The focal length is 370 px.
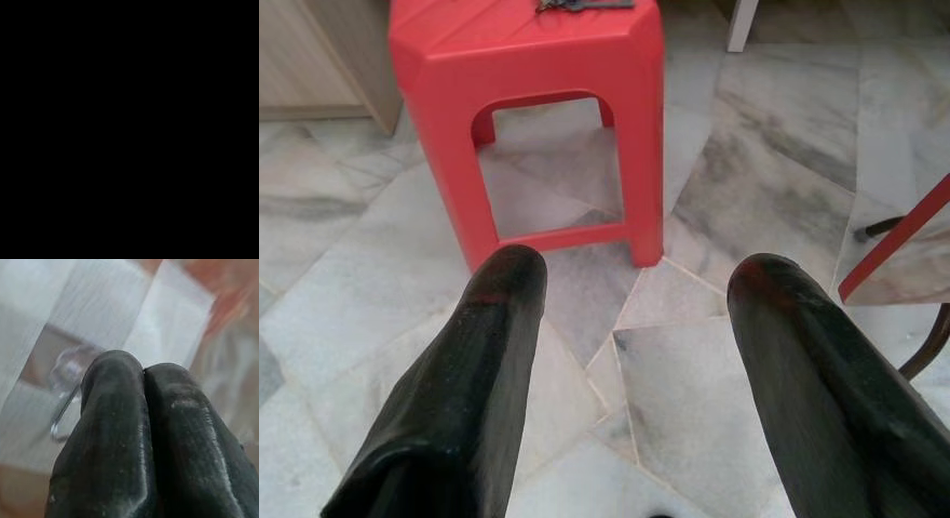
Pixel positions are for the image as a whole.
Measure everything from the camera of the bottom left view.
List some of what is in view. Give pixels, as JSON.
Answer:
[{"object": "small wire hook", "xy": [62, 406]}]

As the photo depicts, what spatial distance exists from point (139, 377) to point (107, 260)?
0.191 feet

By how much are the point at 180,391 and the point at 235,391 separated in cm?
12.7

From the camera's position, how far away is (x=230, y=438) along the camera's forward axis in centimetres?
6.9

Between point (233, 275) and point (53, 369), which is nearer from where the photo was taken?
point (53, 369)

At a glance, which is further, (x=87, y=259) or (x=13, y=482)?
(x=13, y=482)

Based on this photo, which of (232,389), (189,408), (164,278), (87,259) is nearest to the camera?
(189,408)

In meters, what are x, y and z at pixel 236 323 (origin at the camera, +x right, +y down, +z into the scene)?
(0.049, -0.030, 0.171)

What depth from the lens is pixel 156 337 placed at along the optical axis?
14.9 centimetres

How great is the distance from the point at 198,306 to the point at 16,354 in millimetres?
78

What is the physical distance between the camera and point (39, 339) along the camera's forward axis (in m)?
0.123

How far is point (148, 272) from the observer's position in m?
0.135

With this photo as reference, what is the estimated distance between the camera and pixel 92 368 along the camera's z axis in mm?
101

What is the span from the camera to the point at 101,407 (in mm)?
66

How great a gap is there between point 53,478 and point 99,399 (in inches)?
0.62

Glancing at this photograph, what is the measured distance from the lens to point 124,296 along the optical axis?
0.133m

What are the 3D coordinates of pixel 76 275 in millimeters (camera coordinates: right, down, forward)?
(-18, -38, 120)

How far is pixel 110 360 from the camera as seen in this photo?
0.093 meters
